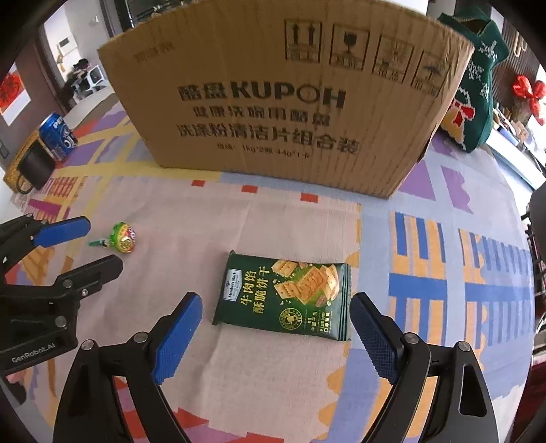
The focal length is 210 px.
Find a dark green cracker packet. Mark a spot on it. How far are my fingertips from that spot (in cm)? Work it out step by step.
Where the fingertips would meet: at (277, 292), depth ≈ 12.9 cm
Dark green cracker packet: at (268, 294), depth ≈ 12.6 cm
Forward = object depth - fingertip depth = 12.6 - 12.9 = -0.3 cm
Right of the fingertips ≈ -0.6 cm
Down from the fingertips ≈ 0.0 cm
Straight-line distance = sqrt(forward^2 + right^2 + down^2) = sqrt((-0.3)^2 + (-0.6)^2 + 0.0^2) = 0.7 cm
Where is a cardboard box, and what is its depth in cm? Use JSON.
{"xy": [330, 93], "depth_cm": 9.0}
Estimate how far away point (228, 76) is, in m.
0.09
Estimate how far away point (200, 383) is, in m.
0.11
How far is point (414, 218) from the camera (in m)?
0.16
